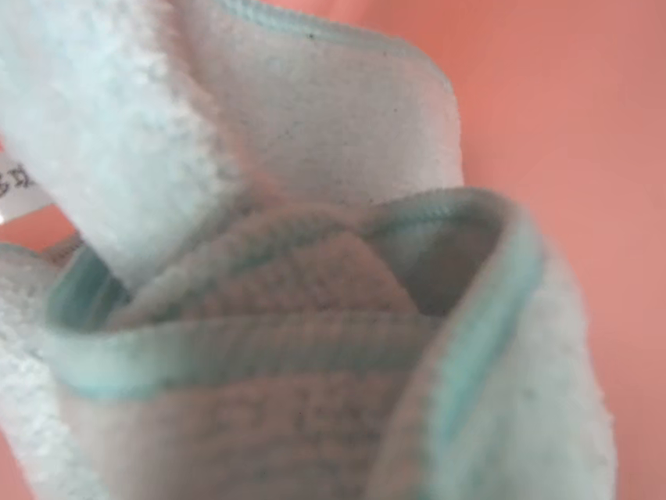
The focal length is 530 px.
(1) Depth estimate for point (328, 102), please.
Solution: 9.9 cm
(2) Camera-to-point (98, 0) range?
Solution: 7.2 cm
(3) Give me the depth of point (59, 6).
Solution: 7.2 cm
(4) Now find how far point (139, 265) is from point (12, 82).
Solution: 2.5 cm
